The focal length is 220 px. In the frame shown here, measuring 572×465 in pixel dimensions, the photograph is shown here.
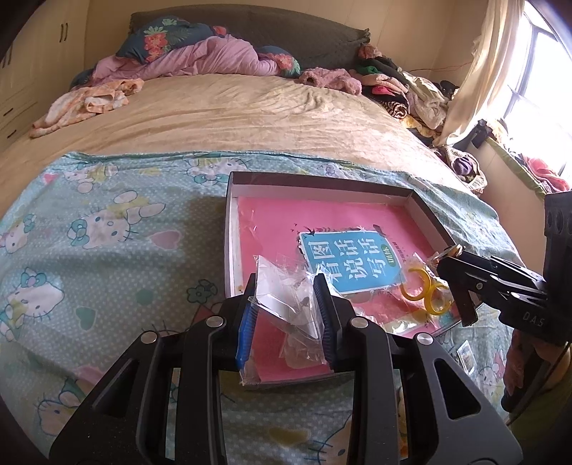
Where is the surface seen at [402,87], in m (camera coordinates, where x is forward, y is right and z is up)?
(1.255, 0.893, 1.072)

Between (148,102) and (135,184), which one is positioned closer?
(135,184)

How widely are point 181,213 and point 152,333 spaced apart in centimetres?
19.0

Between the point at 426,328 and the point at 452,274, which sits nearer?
the point at 452,274

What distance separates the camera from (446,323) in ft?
0.640

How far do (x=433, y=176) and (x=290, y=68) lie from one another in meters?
1.131

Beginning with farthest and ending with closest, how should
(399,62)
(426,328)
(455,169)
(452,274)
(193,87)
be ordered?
(399,62) > (455,169) > (193,87) > (426,328) > (452,274)

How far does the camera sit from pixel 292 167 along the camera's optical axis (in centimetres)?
35.1

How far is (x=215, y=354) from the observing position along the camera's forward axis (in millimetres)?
67

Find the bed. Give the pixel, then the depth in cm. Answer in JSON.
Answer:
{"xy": [250, 118], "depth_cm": 50.0}

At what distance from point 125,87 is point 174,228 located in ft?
2.906

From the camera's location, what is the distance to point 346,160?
42.5 cm

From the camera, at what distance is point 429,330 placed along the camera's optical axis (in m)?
0.186

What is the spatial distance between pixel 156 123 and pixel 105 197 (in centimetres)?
28.0

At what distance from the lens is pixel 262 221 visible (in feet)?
0.837

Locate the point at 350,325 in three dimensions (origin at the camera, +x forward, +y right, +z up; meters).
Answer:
(0.075, 0.025, -0.037)

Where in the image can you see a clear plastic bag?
[286,297]

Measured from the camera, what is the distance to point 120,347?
12.3 centimetres

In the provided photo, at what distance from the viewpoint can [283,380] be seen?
0.368 feet

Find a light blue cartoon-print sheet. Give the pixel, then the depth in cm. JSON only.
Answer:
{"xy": [107, 229], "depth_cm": 19.2}
